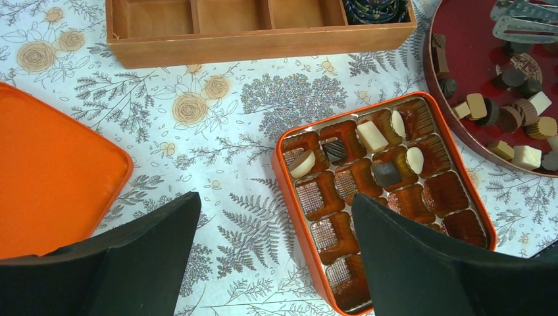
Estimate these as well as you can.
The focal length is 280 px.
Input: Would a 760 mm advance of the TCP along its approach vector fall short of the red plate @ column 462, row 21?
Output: no
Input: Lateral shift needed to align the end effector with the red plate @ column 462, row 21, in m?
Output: right 0.261 m
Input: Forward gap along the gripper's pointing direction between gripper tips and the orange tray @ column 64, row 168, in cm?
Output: approximately 10.2 cm
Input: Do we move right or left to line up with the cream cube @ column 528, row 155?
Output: right
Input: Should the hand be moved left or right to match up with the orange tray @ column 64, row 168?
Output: left
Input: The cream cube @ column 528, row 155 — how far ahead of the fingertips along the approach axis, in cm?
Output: approximately 14.9 cm
